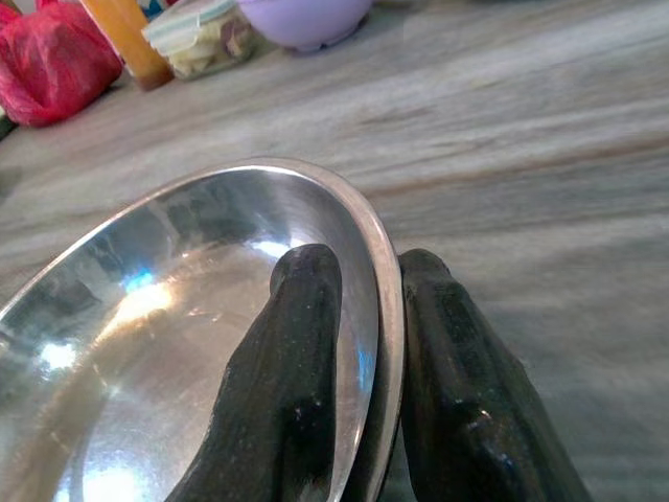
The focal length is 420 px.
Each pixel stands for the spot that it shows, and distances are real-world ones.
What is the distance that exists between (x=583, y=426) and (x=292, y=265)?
71mm

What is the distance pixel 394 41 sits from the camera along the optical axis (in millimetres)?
288

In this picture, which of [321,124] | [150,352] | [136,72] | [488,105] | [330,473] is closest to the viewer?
[330,473]

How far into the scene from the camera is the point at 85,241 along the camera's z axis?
0.541 ft

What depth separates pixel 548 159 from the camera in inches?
6.02

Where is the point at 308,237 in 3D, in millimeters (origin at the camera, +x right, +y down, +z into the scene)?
(-10, -3, 150)

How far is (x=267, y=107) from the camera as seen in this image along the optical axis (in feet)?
0.94

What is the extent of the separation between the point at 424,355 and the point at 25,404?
0.511ft

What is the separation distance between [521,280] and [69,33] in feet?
1.86

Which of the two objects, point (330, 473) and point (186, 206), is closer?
point (330, 473)

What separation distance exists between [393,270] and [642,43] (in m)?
0.18

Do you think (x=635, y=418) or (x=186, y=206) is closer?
(x=635, y=418)

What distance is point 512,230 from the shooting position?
0.14m

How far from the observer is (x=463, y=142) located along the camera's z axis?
17.8 centimetres

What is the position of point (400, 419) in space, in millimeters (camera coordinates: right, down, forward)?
(11, 30, 74)

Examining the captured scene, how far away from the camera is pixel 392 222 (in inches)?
6.23

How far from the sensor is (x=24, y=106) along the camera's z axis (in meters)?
0.48

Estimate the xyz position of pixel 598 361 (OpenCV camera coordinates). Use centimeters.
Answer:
(6.1, 2.7, 9.9)

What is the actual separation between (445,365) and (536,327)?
0.192 feet

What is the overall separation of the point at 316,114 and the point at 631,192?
169 millimetres

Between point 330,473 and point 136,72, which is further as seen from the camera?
point 136,72

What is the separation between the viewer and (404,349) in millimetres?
75

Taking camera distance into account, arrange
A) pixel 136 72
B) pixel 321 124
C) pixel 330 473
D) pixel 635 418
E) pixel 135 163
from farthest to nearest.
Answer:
pixel 136 72, pixel 135 163, pixel 321 124, pixel 635 418, pixel 330 473
